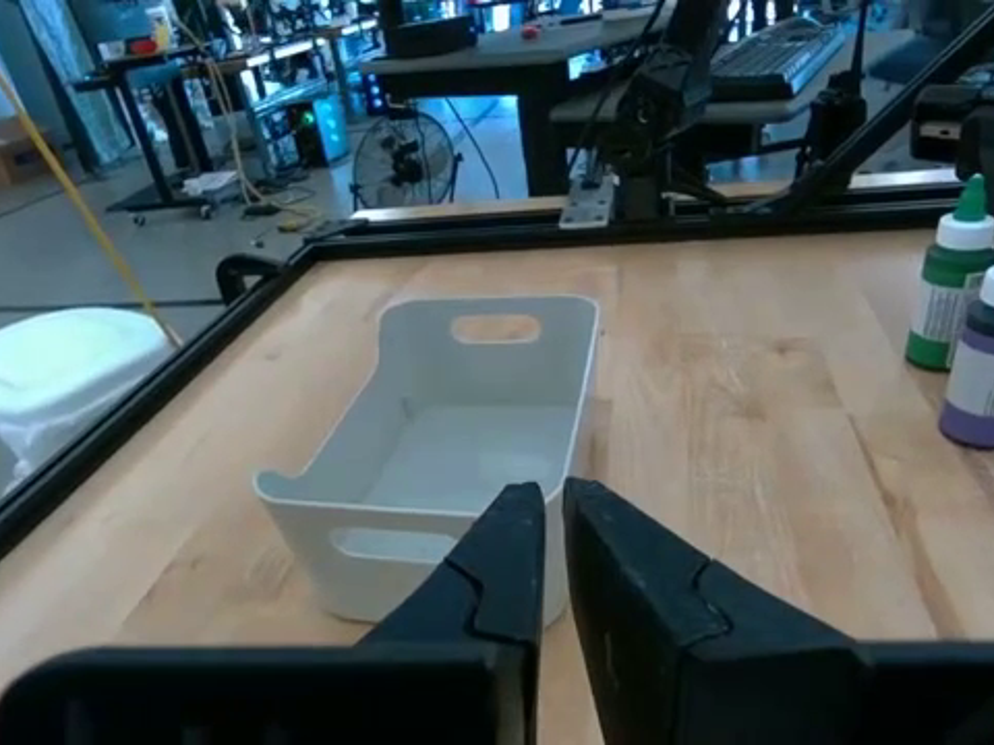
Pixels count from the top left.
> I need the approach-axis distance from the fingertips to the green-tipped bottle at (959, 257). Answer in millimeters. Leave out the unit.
294
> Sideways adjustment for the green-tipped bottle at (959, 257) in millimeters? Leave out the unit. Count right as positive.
267
